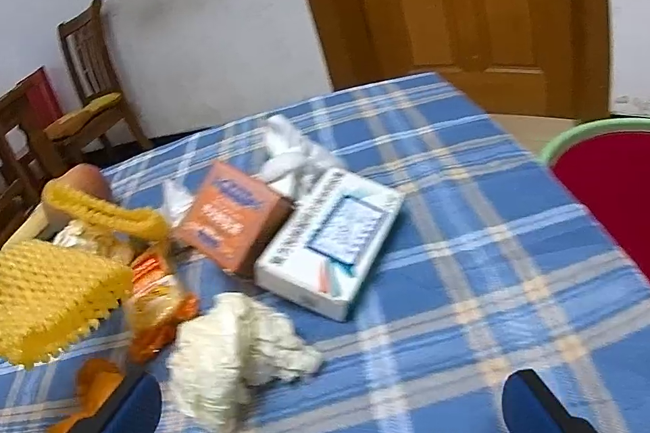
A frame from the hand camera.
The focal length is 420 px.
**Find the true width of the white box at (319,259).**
5.0 centimeters.

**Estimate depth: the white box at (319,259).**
21.1 centimeters.

